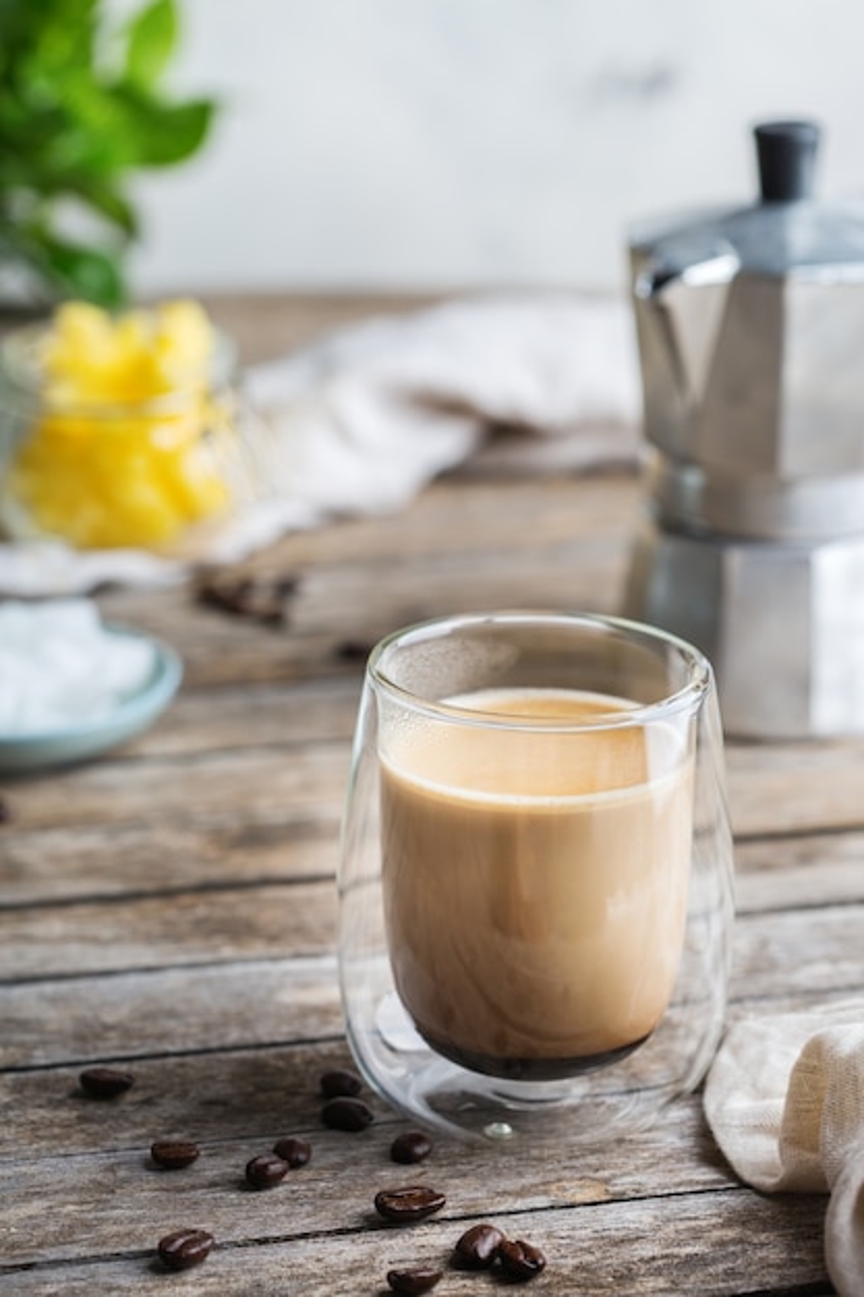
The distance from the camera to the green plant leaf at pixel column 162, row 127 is 1.157m.
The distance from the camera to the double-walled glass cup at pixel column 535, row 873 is 0.604m.
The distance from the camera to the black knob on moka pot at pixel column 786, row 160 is 0.789m.
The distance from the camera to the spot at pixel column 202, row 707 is 0.838m.
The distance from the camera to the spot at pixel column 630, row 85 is 1.351m.
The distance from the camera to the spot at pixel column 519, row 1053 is 0.617m.
